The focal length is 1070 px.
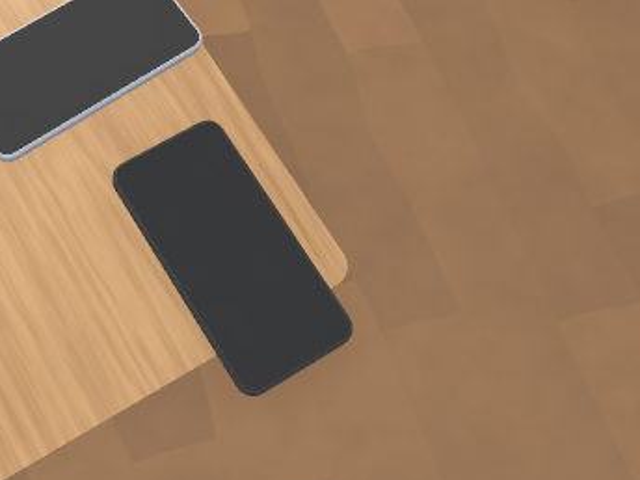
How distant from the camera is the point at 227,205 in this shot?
0.628 m

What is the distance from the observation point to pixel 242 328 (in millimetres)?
606

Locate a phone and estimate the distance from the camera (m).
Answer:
(73, 62), 0.638 m

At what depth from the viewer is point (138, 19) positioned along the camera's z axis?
0.656 m

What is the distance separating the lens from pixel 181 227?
618 mm

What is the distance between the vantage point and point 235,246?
0.621 metres

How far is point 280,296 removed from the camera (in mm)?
617

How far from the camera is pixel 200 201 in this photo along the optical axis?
2.052 ft
